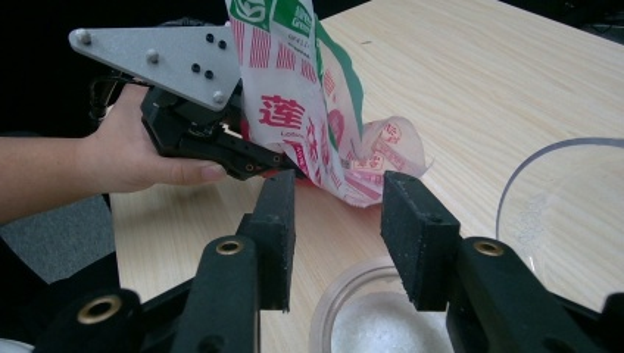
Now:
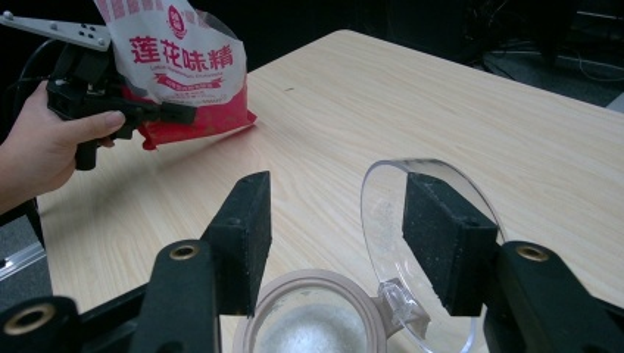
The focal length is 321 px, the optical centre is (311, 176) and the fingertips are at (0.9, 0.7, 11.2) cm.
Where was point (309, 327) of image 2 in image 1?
[391, 321]
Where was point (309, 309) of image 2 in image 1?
[388, 298]
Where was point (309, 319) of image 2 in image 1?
[390, 312]
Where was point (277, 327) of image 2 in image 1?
[351, 313]
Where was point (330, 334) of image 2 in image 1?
[415, 334]
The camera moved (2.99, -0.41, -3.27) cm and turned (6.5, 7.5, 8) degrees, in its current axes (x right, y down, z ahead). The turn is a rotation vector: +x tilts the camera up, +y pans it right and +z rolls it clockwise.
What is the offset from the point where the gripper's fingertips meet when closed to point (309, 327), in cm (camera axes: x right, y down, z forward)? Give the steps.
In image 1: (391, 321)
Lens distortion: small
With the camera's turn undone = (391, 321) rotated by (-6.5, -7.5, -8) degrees = (373, 352)
Parallax in x = 373 - 309 = 64 px
Pixels from centre = 373 - 311 = 62 px
Depth = (focal length * move right - pixels from centre * move ahead) / parallax = (321 * 2.99 - 62 * (-3.27)) / 64 = (959.79 - (-202.74)) / 64 = 1162.53 / 64 = 18.2 cm
Right of the camera = (x - centre x) * depth / focal length = (309 - 311) * 18.2 / 321 = -0.1 cm
Down from the camera = (y - centre y) * depth / focal length = (327 - 176) * 18.2 / 321 = 8.6 cm
Offset = (right, down, depth) - fingertips = (-0.1, 8.6, 18.2) - (0.9, 0.7, 11.2) = (-1.0, 7.9, 7.0) cm
If I closed now, would that point be between the fingertips? no
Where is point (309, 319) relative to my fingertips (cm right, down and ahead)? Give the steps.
In image 1: (390, 312)
Lens distortion: small
With the camera's turn undone = (390, 312) rotated by (-6.5, -7.5, -8) degrees = (371, 343)
Parallax in x = 371 - 309 = 62 px
Pixels from centre = 371 - 311 = 60 px
Depth = (focal length * move right - pixels from centre * move ahead) / parallax = (321 * 2.99 - 60 * (-3.27)) / 62 = (959.79 - (-196.2)) / 62 = 1155.99 / 62 = 18.6 cm
Right of the camera = (x - centre x) * depth / focal length = (309 - 311) * 18.6 / 321 = -0.1 cm
Down from the camera = (y - centre y) * depth / focal length = (319 - 176) * 18.6 / 321 = 8.3 cm
Offset = (right, down, depth) - fingertips = (-0.1, 8.3, 18.6) - (0.9, 0.7, 11.2) = (-1.0, 7.6, 7.4) cm
If I closed now, would that point be between the fingertips? no
